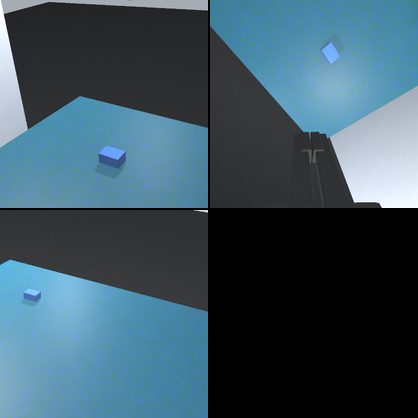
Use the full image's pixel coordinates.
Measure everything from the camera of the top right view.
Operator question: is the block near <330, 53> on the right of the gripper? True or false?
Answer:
true
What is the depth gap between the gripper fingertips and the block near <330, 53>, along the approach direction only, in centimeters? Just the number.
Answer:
26.6
